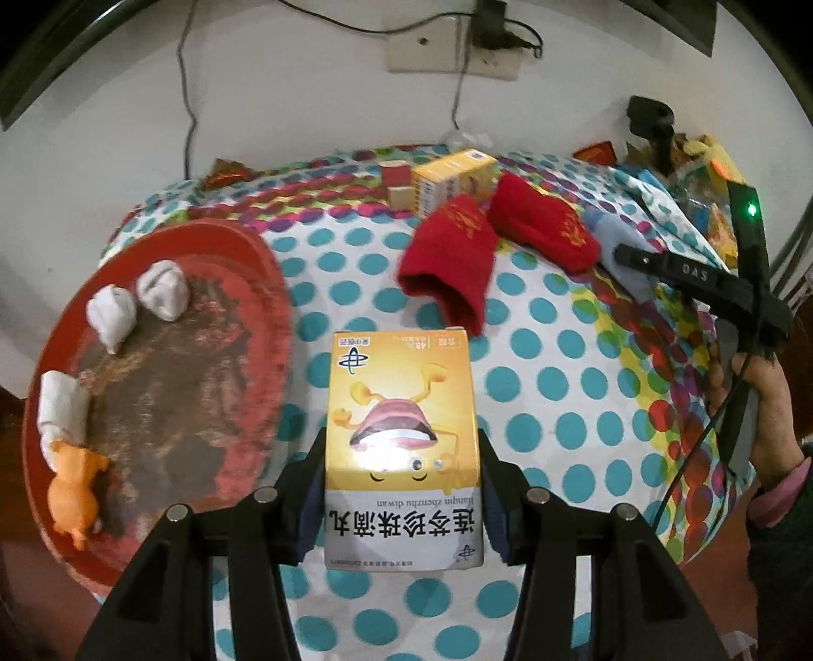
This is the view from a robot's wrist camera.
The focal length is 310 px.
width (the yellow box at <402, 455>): 0.049m.
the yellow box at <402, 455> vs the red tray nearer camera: The yellow box.
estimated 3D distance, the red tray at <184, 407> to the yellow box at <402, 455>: 0.175m.
